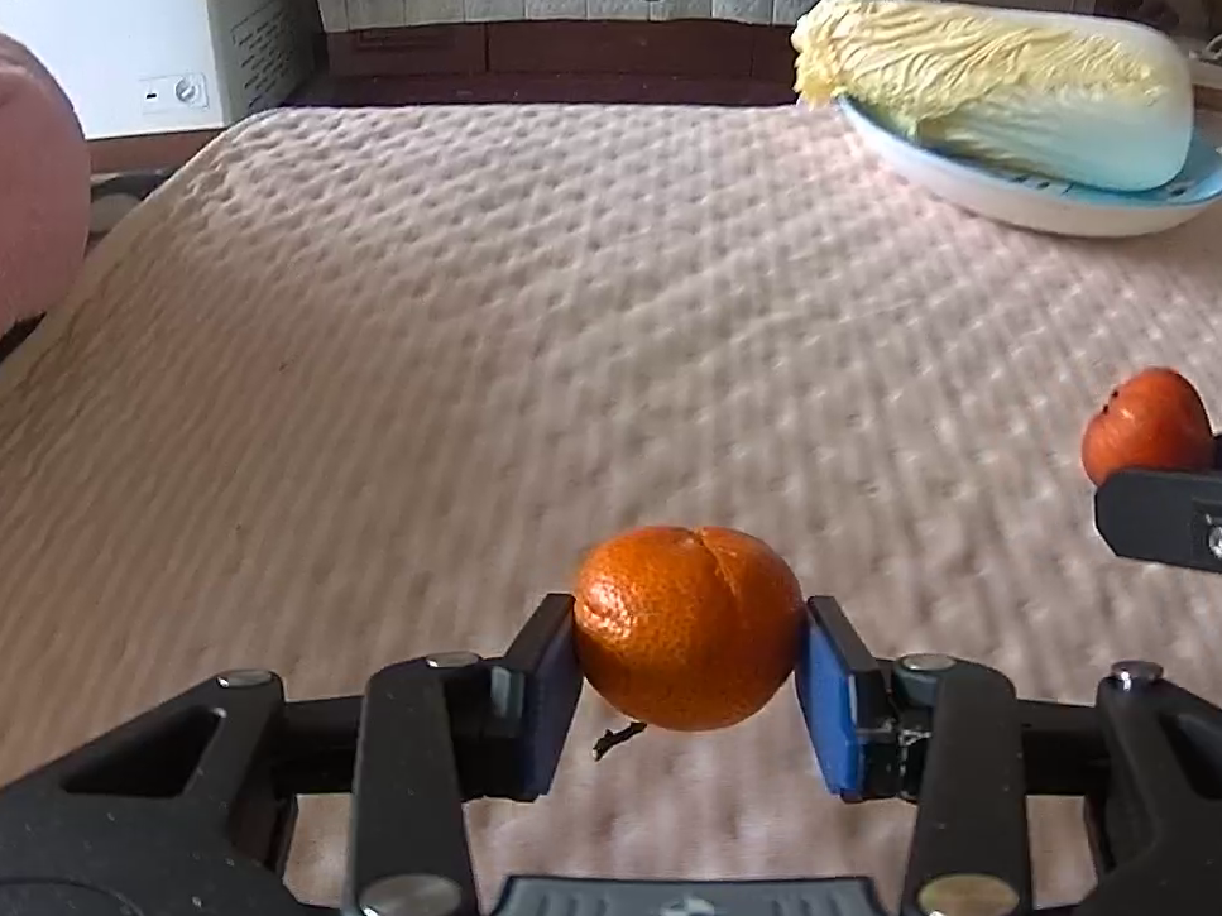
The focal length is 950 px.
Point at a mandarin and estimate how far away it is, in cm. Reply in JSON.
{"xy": [689, 624], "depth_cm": 13.5}
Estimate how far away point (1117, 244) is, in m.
0.399
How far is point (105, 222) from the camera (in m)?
0.390
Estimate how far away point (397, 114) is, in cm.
48.8
